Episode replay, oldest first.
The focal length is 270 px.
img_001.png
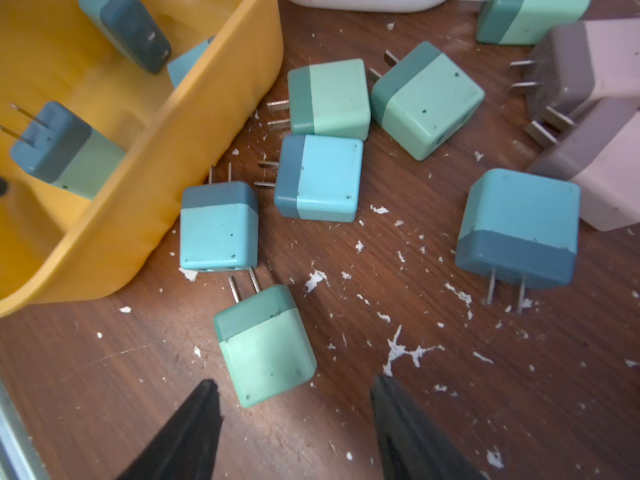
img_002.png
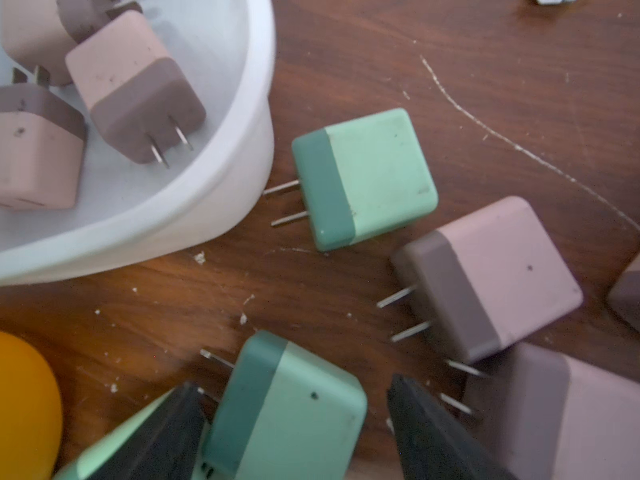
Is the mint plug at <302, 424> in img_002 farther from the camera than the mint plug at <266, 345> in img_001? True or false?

False.

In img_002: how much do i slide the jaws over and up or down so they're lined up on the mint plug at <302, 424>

Right by 0.005 m and down by 0.007 m.

